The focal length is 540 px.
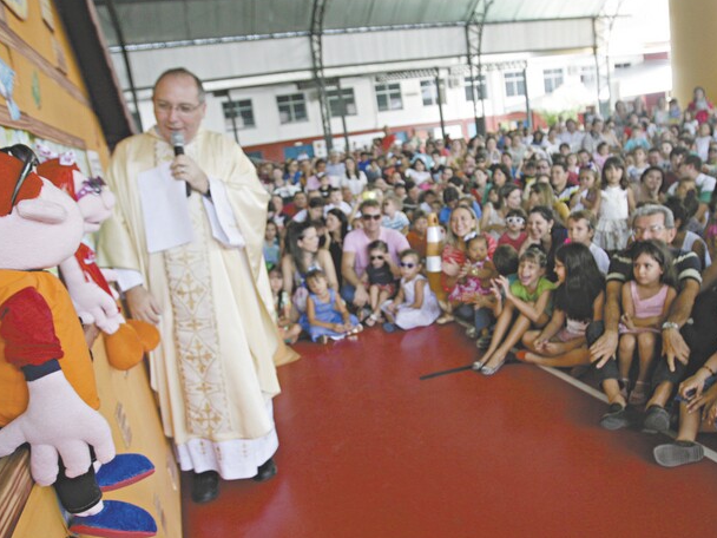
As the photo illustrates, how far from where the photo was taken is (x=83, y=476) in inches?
43.5

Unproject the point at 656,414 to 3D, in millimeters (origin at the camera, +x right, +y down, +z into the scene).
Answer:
(1424, 696, 2536)

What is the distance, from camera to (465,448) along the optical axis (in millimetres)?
2783

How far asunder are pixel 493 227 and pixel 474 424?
2619 millimetres

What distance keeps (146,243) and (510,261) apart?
273cm

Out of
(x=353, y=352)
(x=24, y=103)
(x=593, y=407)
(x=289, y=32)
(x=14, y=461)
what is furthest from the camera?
(x=289, y=32)

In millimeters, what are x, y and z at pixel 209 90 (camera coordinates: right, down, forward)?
(-4170, -5013, 15302)

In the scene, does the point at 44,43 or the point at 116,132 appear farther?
the point at 116,132

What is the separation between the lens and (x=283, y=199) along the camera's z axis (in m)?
7.68

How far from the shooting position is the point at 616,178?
5.11 metres

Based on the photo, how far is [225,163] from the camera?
2515 mm

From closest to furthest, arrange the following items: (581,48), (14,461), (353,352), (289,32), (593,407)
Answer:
(14,461) → (593,407) → (353,352) → (289,32) → (581,48)

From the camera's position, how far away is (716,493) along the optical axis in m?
2.20

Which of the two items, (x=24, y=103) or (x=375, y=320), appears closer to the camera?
(x=24, y=103)

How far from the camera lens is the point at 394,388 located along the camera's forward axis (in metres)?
3.61

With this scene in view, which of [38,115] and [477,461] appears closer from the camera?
[38,115]

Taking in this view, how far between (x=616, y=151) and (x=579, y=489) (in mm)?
7693

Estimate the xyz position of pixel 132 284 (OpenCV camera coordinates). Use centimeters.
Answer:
(-95, 7, 234)

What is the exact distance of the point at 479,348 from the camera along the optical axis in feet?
13.3

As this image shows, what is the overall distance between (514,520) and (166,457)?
5.23 feet

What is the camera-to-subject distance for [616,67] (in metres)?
25.8

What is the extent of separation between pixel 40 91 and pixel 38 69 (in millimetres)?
103

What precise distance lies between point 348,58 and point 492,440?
14.0 metres
